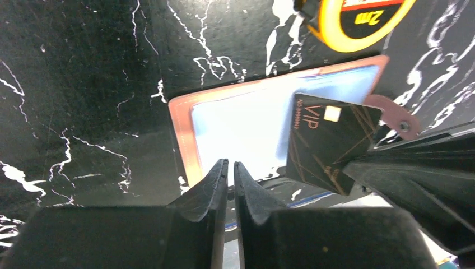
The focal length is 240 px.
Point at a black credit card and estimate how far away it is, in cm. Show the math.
Pixel: (334, 124)
Edges: (290, 138), (365, 152)
Size in pixels = √((365 - 290)² + (152 - 138)²) = 76 px
Real size ≈ 5.3 cm
Depth = focal length × real size / size in pixels = 240 × 5.3 / 76 = 16.7 cm
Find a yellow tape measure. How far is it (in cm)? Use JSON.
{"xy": [348, 23], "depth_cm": 12.0}
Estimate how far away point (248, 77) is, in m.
0.149
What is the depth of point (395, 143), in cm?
30.3
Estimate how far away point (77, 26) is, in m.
0.099
